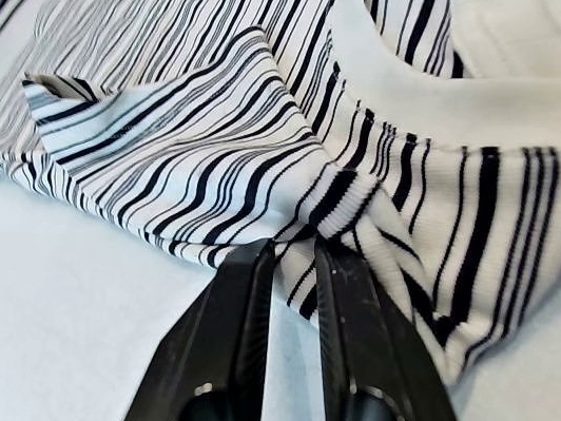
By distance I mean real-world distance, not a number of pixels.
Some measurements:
Query: What's the spatial distance between the spot at (x=111, y=169) and the spot at (x=465, y=120)? Roughly is fine. Tell me briefly.
Result: Close to 6 inches.
Query: distance the spot at (x=20, y=174) and the spot at (x=62, y=53)
Roughly is fine. Answer in a sentence.
Result: That's roughly 6 inches.
Query: What distance separates the spot at (x=62, y=53) from the camera? Roughly is fine. Tell me briefly.
Result: 12 inches or so.
Query: Find the difference in distance from the camera, the spot at (x=111, y=169) versus the spot at (x=465, y=120). Roughly is fine. Tell me briefly.
Result: Around 3 inches deeper.
Query: Determine whether the spot at (x=438, y=350) is located at a distance greater than 5 inches from the camera.
Result: Nope
